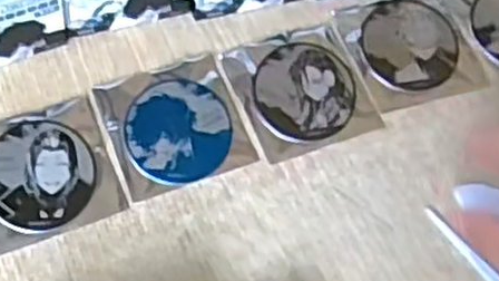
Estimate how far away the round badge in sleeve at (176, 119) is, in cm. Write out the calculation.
Opposite edges: (112, 148), (235, 106)
Physical size ≈ 6.8 cm
Size in pixels = √((235 - 112)² + (148 - 106)²) = 130 px
Focal length ≈ 790 px
Distance from the camera = focal length × physical size / size in pixels = 790 × 6.8 / 130 = 41.3 cm
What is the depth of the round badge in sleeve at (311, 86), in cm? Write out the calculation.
Opposite edges: (244, 110), (356, 73)
Physical size ≈ 6.4 cm
Size in pixels = √((356 - 244)² + (110 - 73)²) = 118 px
Distance from the camera = focal length × physical size / size in pixels = 790 × 6.4 / 118 = 42.8 cm
